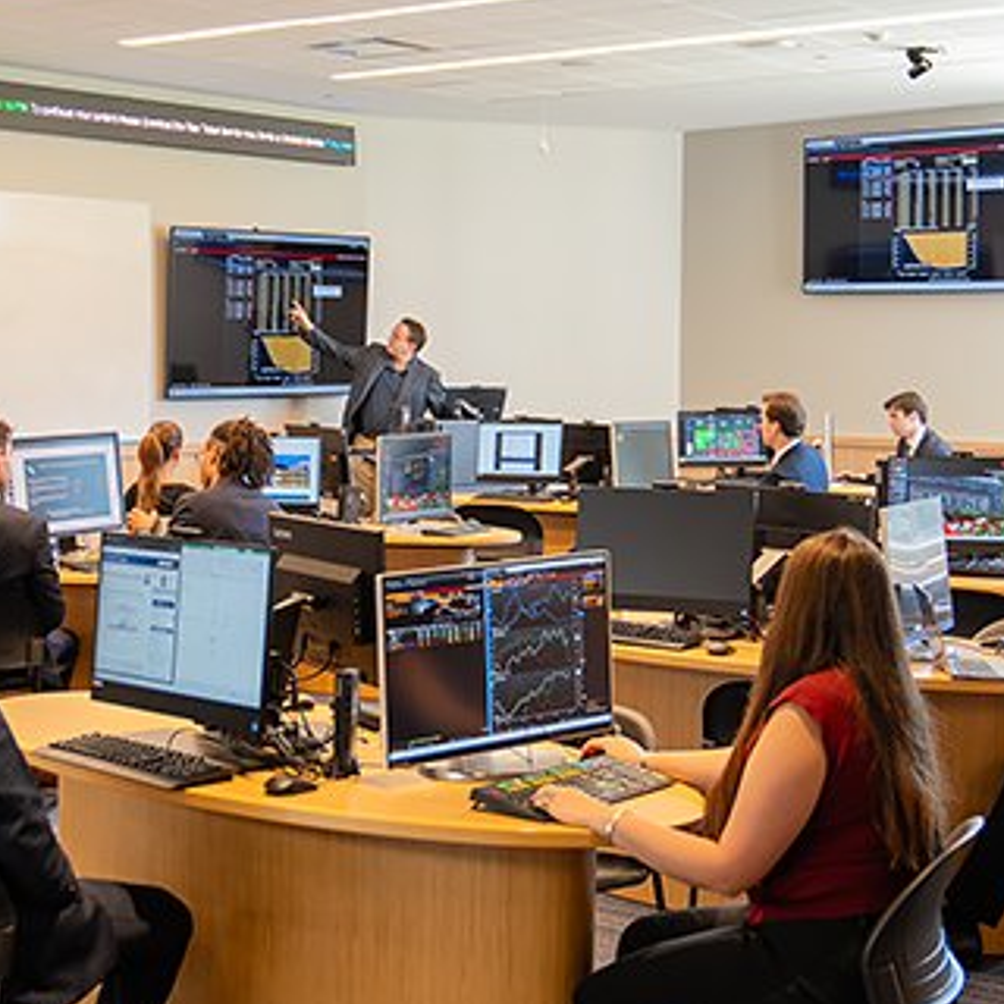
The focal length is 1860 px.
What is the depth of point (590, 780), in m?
3.57
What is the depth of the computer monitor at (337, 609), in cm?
427.7
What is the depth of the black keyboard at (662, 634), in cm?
566.0
